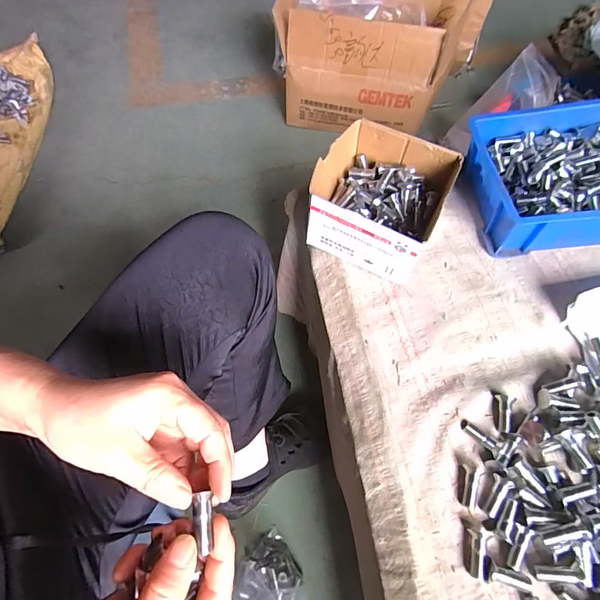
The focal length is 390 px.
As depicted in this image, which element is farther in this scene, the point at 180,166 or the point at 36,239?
the point at 180,166

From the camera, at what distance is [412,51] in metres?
0.854

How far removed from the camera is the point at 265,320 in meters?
0.421

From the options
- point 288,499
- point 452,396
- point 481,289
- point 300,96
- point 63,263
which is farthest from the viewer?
point 300,96

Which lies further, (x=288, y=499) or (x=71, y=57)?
(x=71, y=57)

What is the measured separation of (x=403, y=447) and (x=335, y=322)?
14.8 cm

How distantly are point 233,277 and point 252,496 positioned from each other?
0.353m

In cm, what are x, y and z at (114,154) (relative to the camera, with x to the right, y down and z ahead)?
(-49.0, -38.4, 101.7)

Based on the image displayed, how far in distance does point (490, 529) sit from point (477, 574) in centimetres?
3.7

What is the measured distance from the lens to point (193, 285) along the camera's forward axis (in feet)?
1.195

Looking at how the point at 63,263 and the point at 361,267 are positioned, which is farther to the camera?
the point at 63,263

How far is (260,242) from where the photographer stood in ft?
1.322

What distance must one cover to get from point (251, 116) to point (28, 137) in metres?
0.600

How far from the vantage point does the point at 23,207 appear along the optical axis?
2.929 feet

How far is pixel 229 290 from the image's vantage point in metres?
0.373

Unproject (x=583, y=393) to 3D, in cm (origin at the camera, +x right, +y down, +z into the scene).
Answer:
(29.0, 9.5, 39.5)

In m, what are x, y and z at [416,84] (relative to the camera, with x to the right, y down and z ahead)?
(0.272, -0.503, 0.901)

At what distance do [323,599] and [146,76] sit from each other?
1386mm

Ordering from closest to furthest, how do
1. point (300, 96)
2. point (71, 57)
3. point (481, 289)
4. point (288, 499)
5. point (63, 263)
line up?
point (481, 289), point (288, 499), point (63, 263), point (300, 96), point (71, 57)

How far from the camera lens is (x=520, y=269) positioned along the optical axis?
1.535 ft

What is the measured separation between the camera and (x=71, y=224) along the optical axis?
35.16 inches

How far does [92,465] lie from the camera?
0.729ft

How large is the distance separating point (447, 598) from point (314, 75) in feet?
3.274
